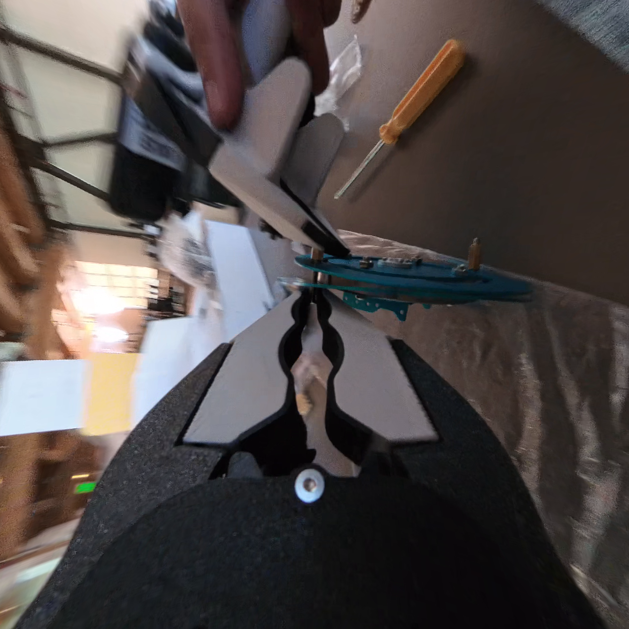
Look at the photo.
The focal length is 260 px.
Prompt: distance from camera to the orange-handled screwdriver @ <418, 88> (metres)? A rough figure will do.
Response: The depth is 0.19 metres.

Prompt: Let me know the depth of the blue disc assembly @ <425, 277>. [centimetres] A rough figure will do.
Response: Maybe 11 centimetres.

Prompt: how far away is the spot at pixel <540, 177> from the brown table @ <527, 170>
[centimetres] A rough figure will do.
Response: It's about 1 centimetre.

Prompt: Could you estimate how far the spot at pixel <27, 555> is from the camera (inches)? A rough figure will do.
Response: I'd estimate 177 inches.

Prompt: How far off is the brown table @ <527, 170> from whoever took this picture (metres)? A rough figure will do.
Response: That's 0.15 metres.

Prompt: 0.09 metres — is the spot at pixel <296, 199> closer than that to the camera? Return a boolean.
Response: false

